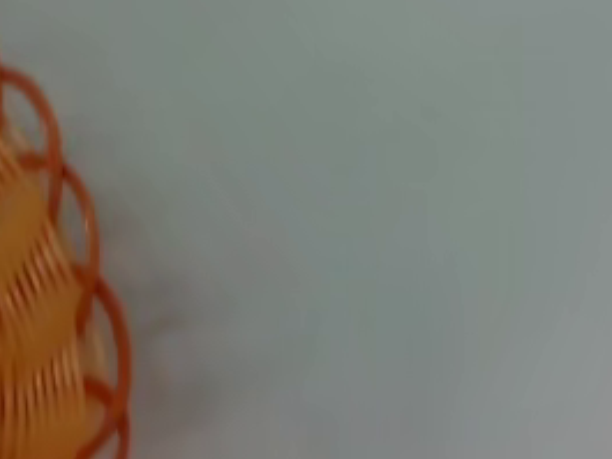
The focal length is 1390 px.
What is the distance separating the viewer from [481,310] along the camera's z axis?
385mm

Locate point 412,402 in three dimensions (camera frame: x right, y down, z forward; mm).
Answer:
(27, 44, 367)

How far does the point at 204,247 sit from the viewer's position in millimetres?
379

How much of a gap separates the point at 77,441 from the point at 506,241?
14.4cm

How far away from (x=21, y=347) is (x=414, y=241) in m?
0.117

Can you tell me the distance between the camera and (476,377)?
37.5 centimetres

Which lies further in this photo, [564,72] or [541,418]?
[564,72]

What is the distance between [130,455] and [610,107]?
0.184 m

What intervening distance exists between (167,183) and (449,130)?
0.087 meters

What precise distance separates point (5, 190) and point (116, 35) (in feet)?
0.279

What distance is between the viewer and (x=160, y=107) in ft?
1.311

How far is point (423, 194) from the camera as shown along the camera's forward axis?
1.315 ft

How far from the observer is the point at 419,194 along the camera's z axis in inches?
15.77

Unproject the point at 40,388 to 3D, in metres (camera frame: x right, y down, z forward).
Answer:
(-0.062, 0.037, 0.327)

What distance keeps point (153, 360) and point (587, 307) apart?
120 mm

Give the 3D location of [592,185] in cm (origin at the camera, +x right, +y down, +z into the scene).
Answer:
(8.2, -1.3, 41.4)

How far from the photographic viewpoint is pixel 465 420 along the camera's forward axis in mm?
368

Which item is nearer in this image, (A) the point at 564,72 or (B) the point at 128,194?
(B) the point at 128,194

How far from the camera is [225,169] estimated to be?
39.3cm

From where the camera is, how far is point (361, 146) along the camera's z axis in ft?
1.332
